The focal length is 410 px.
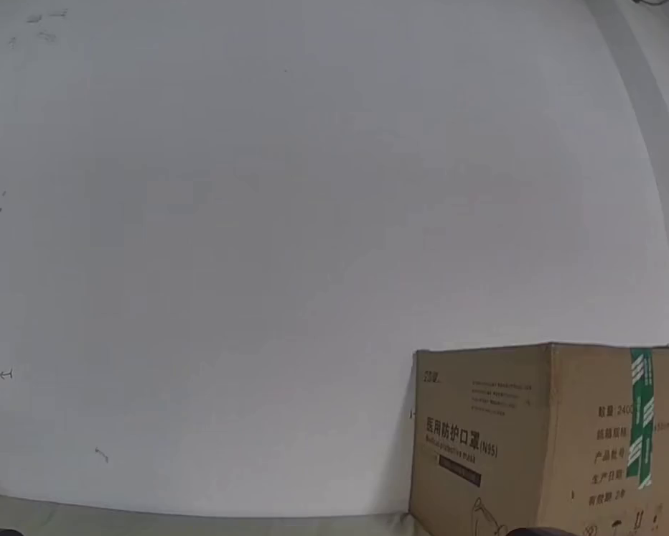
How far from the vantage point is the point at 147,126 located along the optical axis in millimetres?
1214

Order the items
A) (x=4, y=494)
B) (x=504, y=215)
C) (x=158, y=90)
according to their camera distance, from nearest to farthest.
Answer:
(x=4, y=494) < (x=158, y=90) < (x=504, y=215)

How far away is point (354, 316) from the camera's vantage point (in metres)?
1.198

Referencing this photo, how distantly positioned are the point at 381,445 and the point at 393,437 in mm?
44

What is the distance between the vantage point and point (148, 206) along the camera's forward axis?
1150 millimetres

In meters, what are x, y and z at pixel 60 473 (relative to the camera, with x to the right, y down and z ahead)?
(-0.797, 0.587, 0.897)

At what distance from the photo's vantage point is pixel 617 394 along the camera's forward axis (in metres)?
0.639

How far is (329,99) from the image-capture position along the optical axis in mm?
1360

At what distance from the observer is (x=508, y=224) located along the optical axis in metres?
1.382

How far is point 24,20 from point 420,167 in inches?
69.08

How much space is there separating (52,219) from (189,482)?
36.37 inches

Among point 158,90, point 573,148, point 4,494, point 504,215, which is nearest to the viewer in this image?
point 4,494

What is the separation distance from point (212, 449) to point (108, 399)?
0.339 m

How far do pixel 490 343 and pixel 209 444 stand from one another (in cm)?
93.3

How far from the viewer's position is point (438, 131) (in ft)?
4.627

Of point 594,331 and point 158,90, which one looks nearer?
point 158,90

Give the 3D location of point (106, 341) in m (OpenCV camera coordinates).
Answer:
(-0.651, 0.196, 1.028)

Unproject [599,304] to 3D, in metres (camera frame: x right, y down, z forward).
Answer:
(1.051, 0.094, 1.416)

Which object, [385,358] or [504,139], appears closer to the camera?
[385,358]

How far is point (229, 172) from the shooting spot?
1.226 metres

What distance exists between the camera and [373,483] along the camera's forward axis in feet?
3.588

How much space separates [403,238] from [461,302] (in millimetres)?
272
